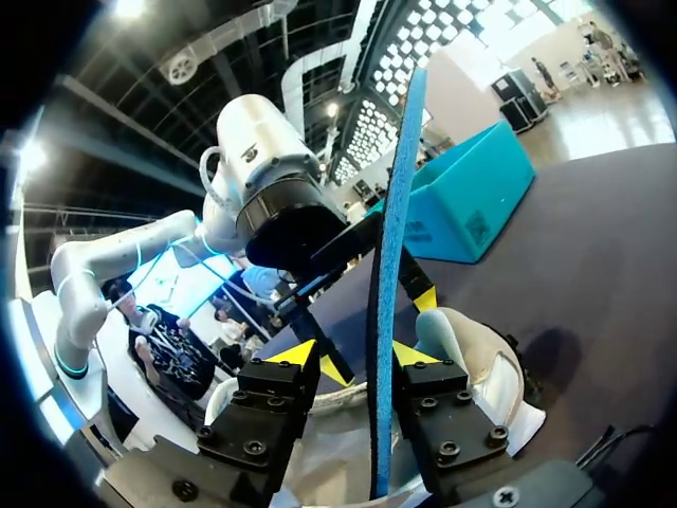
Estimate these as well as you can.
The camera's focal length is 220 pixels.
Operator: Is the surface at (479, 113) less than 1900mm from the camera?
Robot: No.
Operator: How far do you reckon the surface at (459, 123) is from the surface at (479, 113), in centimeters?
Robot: About 72.7cm, straight-line.
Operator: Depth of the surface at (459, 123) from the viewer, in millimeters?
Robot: Close to 4520mm.
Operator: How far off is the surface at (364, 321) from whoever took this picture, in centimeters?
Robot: Around 43.7cm.
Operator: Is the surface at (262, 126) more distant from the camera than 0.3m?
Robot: No.
